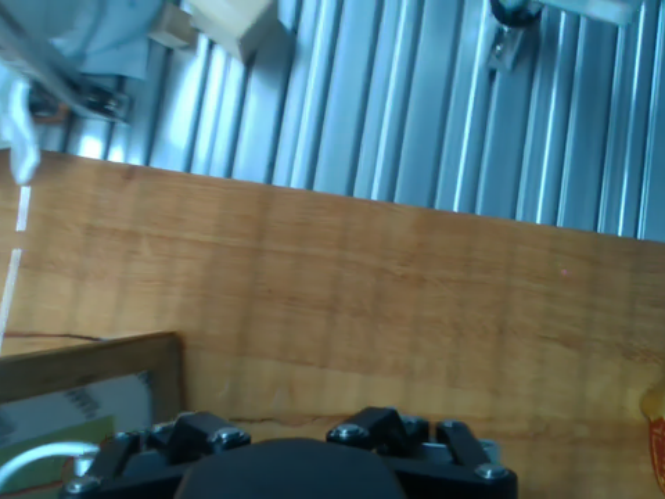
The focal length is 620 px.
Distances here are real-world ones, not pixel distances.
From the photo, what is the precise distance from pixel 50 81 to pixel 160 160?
0.126 meters

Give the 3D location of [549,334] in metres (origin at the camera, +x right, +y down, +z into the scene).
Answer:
(0.204, 0.080, 0.606)

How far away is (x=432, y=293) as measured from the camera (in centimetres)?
60.1

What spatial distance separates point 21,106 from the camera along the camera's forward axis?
0.542 m

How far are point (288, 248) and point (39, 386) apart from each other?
0.827 ft

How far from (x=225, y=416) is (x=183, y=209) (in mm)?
197

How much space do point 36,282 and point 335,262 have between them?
28.1cm

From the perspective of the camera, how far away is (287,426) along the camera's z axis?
1.895ft

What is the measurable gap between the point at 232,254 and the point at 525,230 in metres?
0.283

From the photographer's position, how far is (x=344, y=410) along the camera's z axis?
583 millimetres

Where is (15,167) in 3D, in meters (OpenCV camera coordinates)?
(-0.292, -0.076, 0.564)

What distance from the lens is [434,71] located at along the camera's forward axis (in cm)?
62.7

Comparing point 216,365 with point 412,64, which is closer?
point 216,365

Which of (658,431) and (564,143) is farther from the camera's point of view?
(564,143)

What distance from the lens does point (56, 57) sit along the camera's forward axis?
1.644ft

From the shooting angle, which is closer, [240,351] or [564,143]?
[240,351]

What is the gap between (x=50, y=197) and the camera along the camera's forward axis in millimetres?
580

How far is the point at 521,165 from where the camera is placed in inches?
24.60

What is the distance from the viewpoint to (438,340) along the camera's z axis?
0.597 m

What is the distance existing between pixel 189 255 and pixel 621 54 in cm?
47.3

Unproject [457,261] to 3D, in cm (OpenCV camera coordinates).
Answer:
(12.0, 1.1, 60.6)
